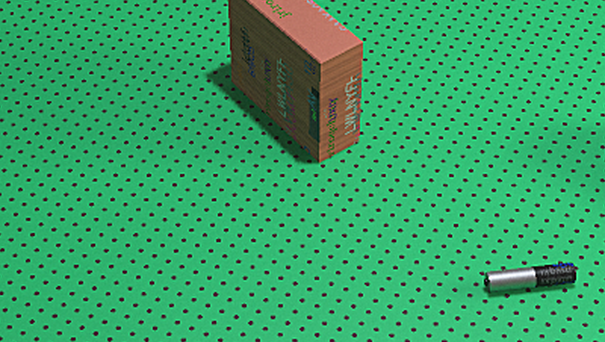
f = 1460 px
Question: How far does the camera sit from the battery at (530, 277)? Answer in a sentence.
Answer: The z-distance from the camera to the battery at (530, 277) is 73.4 centimetres.

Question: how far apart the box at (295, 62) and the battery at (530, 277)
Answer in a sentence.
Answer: From the box at (295, 62) to the battery at (530, 277) it is 16.5 centimetres.

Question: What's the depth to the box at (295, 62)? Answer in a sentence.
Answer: The box at (295, 62) has a depth from the camera of 77.2 centimetres.

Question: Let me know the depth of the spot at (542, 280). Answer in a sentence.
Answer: The spot at (542, 280) is at a depth of 73.5 centimetres.

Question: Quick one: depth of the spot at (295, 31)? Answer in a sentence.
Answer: By my estimate, the spot at (295, 31) is 76.8 centimetres from the camera.

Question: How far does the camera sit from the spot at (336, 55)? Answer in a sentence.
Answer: The camera is separated from the spot at (336, 55) by 75.5 centimetres.

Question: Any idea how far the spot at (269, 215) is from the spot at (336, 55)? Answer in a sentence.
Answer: The Euclidean distance from the spot at (269, 215) to the spot at (336, 55) measures 9.2 centimetres.

